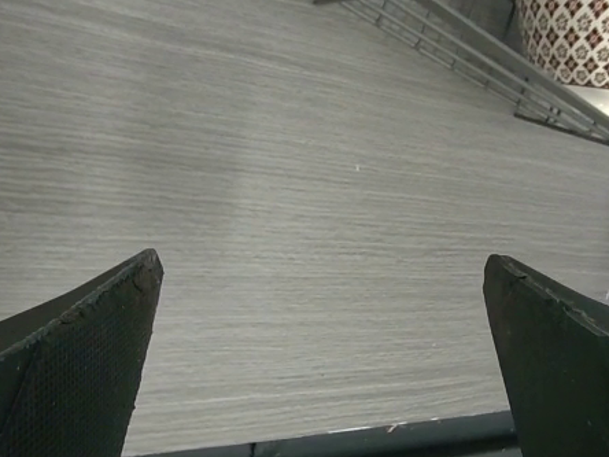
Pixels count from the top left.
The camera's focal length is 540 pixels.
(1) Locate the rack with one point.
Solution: 449,10
